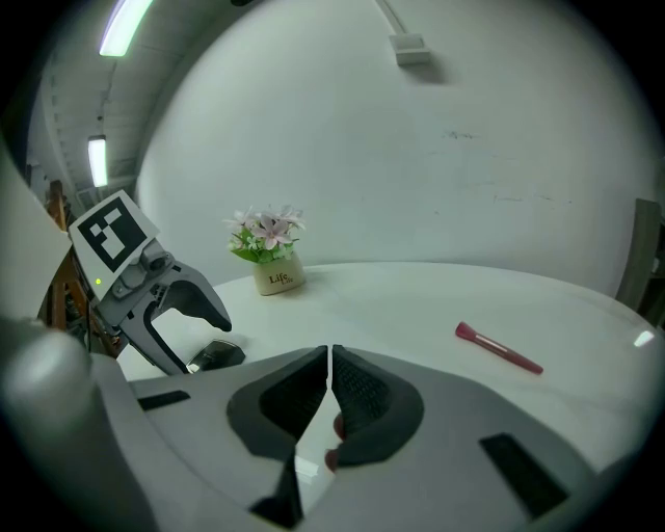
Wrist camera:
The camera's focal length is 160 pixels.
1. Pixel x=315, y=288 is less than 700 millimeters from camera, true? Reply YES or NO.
YES
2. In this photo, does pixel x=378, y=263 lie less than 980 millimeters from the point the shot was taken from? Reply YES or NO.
YES
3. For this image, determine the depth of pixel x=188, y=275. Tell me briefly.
About 156 millimeters from the camera.
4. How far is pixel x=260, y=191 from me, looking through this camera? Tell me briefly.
Looks like 499 millimeters.
